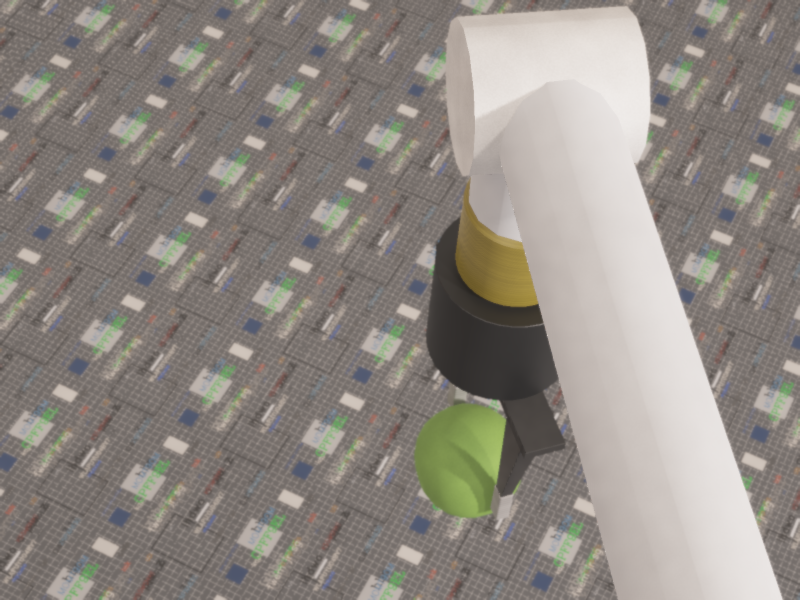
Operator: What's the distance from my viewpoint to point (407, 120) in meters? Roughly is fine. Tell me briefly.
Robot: The range from the camera to point (407, 120) is 2.4 m.
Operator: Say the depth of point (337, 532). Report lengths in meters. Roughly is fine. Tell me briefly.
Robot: The distance from the camera to point (337, 532) is 2.0 m.
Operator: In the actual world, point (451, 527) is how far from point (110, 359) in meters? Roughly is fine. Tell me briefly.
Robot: The segment joining point (451, 527) and point (110, 359) has a length of 0.5 m.
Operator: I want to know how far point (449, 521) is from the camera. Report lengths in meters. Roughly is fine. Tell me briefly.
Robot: The camera sees point (449, 521) at a depth of 2.0 m.
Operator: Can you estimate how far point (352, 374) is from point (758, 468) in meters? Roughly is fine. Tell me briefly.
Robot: The estimated distance from point (352, 374) to point (758, 468) is 0.5 m.
